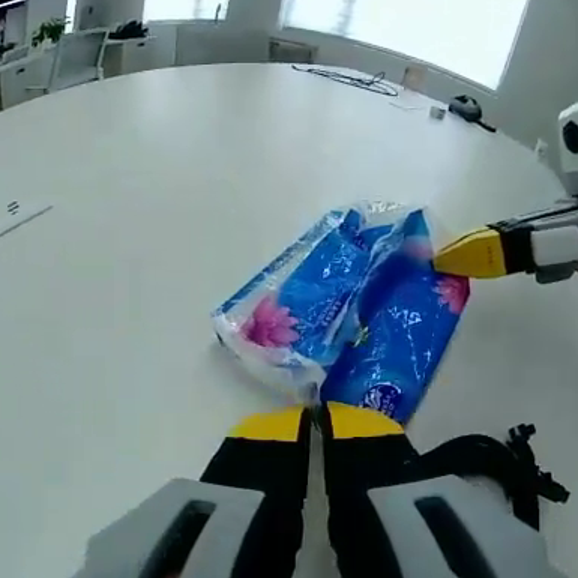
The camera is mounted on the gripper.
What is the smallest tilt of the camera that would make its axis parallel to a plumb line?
about 44°

